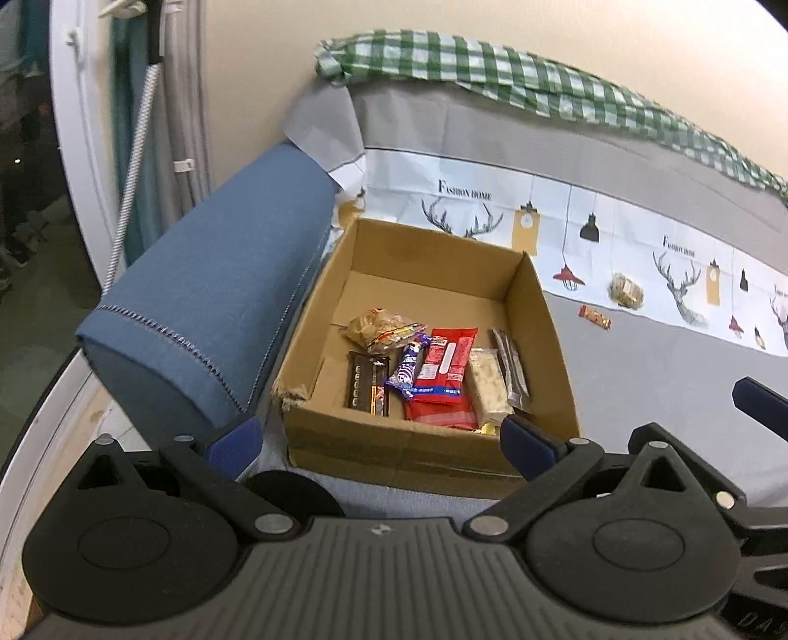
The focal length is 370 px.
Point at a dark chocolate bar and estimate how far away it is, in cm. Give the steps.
Position in the image: (370, 389)
Edges: (348, 383), (384, 385)
Size in pixels = √((384 − 348)² + (385 − 383)²) = 36 px
Actual size ≈ 3.9 cm
Distance from the camera = focal length × actual size ÷ size in pixels = 370 × 3.9 ÷ 36 = 40.1 cm
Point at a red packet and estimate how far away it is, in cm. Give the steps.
Position in the image: (443, 369)
Edges: (424, 360), (464, 369)
Size in pixels = √((464 − 424)² + (369 − 360)²) = 41 px
Actual size ≈ 4.9 cm
Distance from the camera = focal length × actual size ÷ size in pixels = 370 × 4.9 ÷ 41 = 44.2 cm
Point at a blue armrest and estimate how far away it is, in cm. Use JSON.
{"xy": [212, 296], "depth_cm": 32.8}
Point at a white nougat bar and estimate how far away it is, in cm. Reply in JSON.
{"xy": [488, 384], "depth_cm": 39.7}
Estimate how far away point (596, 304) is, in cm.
62.6
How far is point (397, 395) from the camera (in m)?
0.402
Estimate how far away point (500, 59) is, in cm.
57.4
